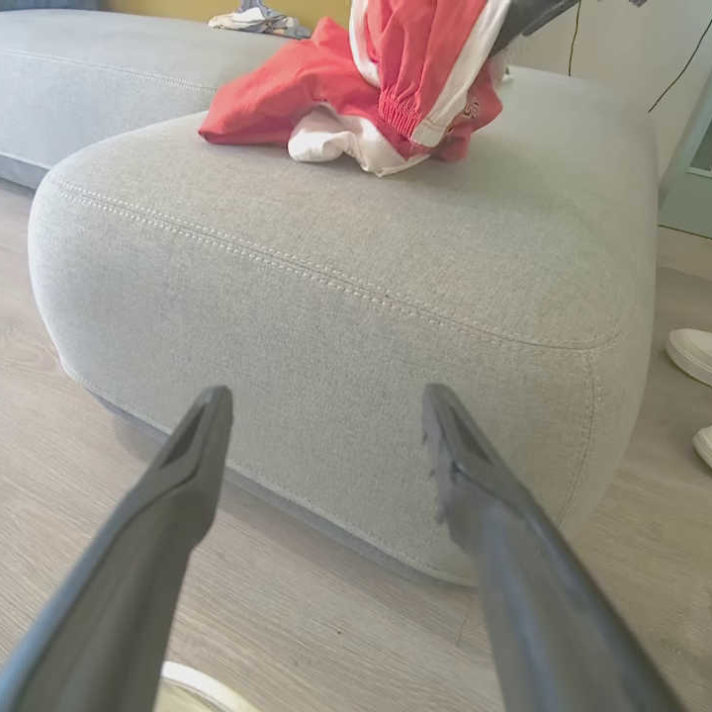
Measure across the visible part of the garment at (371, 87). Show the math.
True span ≈ 22.8 cm
Opposite edges: (222, 87), (494, 87)
Span in the image = 494 - 222 = 272 px
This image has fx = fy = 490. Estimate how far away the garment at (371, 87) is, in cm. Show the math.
Distance from the camera = focal length * true span / span in the image = 490 * 22.8 / 272 = 41.1 cm
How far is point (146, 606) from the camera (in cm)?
7.0
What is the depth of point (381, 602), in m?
0.490
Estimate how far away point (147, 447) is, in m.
0.623
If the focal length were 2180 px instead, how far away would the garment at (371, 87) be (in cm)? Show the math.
Distance from the camera = focal length * true span / span in the image = 2180 * 22.8 / 272 = 182.7 cm
